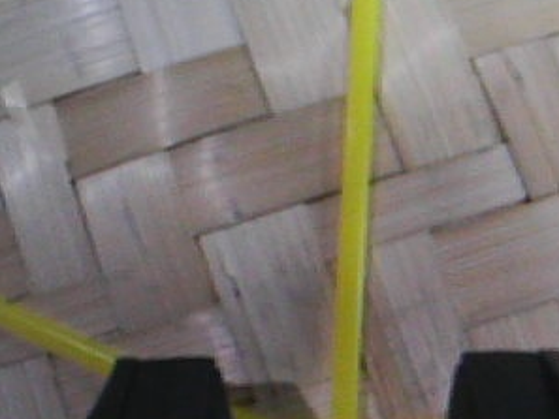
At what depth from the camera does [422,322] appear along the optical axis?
5.54 inches

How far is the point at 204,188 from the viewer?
0.146 meters

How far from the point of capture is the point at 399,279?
0.463ft

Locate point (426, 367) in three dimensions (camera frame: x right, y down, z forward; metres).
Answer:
(0.022, 0.024, 0.140)

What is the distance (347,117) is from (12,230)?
0.057 metres

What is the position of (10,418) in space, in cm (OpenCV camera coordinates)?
(-4.3, 3.3, 15.3)

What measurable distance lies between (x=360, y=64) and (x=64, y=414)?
7.2 cm

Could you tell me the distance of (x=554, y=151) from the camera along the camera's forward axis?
144 mm

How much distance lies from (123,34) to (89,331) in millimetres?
48

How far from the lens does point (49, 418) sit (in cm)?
15.1

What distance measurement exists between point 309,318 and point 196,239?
0.070 ft

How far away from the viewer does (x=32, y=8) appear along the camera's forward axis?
0.155 meters

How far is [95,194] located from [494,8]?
0.070 meters

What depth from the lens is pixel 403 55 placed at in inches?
5.72

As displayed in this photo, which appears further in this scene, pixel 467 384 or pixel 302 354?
pixel 302 354

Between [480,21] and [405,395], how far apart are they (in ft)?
0.196

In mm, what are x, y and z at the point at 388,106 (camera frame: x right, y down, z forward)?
(17, -16, 144)

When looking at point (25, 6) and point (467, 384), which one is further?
point (25, 6)

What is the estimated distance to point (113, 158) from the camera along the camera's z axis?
0.488 feet

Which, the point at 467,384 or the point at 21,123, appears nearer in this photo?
the point at 467,384

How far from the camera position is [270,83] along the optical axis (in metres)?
0.146
